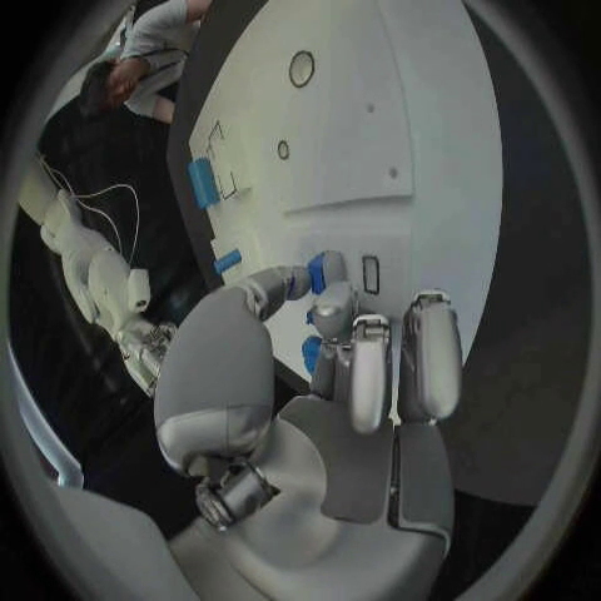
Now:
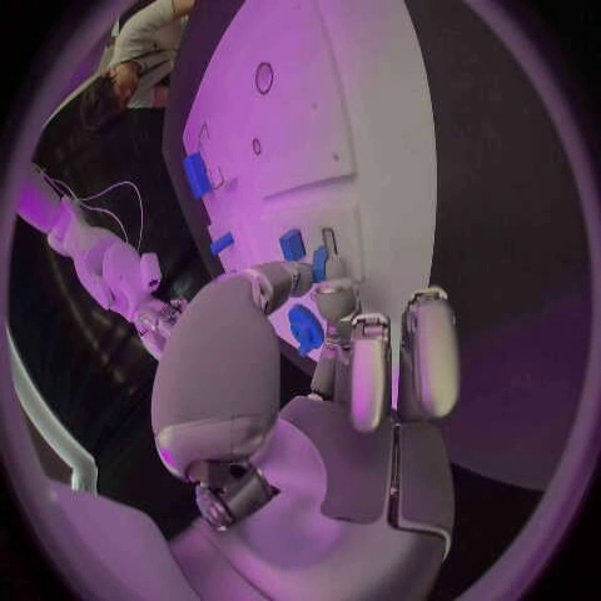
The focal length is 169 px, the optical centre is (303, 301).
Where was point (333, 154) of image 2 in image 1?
[390, 170]
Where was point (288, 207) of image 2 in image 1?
[318, 226]
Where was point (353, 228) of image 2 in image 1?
[403, 259]
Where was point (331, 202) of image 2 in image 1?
[377, 225]
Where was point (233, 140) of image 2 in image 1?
[252, 143]
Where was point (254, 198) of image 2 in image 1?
[273, 212]
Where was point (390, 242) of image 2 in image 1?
[442, 277]
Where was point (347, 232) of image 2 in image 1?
[395, 262]
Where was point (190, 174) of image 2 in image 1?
[197, 180]
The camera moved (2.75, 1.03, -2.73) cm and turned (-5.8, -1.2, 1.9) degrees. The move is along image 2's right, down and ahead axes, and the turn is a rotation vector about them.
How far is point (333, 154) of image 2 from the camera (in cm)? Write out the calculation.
Same point in image 1: (390, 170)
Lens distortion: too large to triangulate
Estimated depth ≈ 9.7 cm
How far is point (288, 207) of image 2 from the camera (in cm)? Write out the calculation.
Same point in image 1: (318, 226)
Lens distortion: too large to triangulate
Estimated depth ≈ 15.3 cm
